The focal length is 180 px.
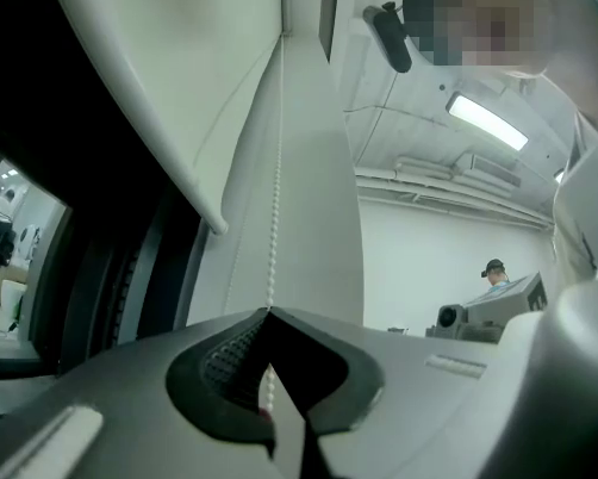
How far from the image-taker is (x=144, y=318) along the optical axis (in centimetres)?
16.1

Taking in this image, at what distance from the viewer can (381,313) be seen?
6.109 ft

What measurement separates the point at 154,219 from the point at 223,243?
3.90 inches

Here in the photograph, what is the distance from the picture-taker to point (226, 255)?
0.24 m

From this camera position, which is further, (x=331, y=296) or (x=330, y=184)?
(x=330, y=184)

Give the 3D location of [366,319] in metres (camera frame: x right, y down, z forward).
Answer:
(0.719, 0.846, 1.819)

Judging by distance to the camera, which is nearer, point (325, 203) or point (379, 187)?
point (325, 203)

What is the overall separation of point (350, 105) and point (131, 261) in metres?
1.92

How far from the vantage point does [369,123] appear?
1579 millimetres

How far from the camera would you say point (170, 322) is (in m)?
0.17

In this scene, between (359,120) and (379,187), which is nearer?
(359,120)

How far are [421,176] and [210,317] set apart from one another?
7.768 ft

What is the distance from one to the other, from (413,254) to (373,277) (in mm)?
668

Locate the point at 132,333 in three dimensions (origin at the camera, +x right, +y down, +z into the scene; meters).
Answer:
(-0.177, 0.110, 0.138)

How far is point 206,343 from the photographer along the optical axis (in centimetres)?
6.3

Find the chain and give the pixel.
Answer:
(276, 185)

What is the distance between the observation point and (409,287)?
6.537 ft

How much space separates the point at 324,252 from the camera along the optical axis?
25.3 cm
